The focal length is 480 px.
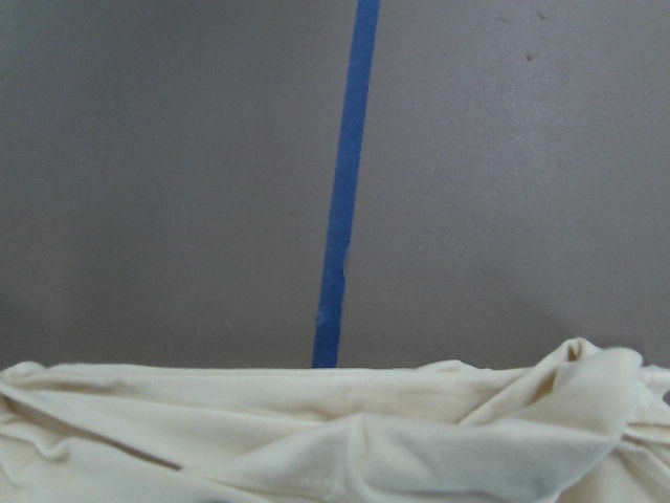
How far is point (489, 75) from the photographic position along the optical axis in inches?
8.49

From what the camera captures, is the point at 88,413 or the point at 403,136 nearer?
the point at 88,413

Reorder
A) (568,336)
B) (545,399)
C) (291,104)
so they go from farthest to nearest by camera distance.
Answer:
(291,104)
(568,336)
(545,399)

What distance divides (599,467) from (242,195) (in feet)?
0.566

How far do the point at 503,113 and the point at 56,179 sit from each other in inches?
7.80

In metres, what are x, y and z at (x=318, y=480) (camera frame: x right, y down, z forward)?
(-0.006, 0.082, 0.172)

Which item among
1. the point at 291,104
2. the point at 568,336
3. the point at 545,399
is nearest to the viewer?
the point at 545,399

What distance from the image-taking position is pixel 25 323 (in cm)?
20.1

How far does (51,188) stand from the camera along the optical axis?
0.211 meters

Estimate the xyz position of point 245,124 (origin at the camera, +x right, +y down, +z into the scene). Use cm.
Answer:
(-4.0, -5.6, 21.4)

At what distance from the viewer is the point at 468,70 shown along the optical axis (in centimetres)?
21.6

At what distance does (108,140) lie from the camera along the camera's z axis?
214 millimetres

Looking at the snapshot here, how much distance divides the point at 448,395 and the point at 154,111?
0.569 ft

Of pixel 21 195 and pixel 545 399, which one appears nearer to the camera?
pixel 545 399

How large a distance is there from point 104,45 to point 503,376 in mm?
225

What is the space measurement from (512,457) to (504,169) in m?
0.115

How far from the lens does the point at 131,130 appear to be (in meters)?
0.215

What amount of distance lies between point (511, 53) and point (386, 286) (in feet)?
0.392

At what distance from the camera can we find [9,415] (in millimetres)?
187

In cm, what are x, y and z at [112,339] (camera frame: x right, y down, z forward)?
(-9.2, 3.7, 20.0)

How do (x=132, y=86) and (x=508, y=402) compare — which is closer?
(x=508, y=402)

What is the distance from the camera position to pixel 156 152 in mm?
213

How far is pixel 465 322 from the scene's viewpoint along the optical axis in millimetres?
197
